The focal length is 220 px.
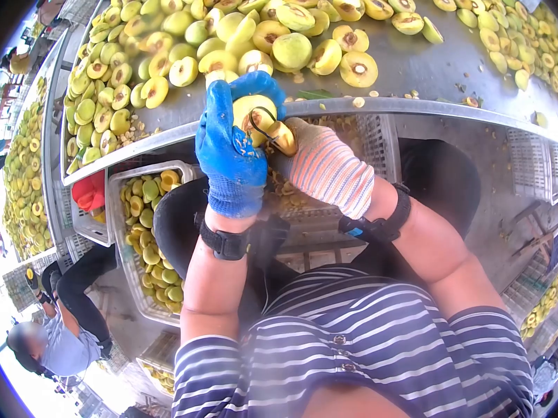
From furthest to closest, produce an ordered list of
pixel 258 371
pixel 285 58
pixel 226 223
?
pixel 285 58 → pixel 226 223 → pixel 258 371

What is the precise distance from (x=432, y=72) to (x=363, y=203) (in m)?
0.313

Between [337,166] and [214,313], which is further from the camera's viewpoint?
[214,313]

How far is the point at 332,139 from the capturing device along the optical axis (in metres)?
0.211

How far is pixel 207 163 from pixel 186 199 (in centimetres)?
12.1

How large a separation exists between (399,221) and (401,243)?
0.035m

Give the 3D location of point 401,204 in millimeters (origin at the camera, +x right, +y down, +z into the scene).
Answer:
(132, -5, 205)

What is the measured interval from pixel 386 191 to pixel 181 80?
36.0 cm

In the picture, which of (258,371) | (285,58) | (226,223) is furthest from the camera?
(285,58)

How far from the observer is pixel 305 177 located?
21.7 centimetres

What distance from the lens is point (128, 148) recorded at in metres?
0.307

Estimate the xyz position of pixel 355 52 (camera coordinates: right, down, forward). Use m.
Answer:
(0.111, -0.239, 0.245)

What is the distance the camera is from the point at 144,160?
2.376ft

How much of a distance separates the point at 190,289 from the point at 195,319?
4.1cm

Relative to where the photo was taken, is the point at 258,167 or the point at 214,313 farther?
the point at 214,313

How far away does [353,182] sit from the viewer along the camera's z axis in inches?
7.95

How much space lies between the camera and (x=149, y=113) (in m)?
0.347

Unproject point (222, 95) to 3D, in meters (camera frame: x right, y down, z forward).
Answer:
(-0.051, -0.102, 0.169)

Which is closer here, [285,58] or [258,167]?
[258,167]

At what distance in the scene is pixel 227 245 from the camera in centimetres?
23.1

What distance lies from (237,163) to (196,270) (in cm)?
14.8

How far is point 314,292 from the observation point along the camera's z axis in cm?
30.5

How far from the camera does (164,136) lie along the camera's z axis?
29.3 centimetres
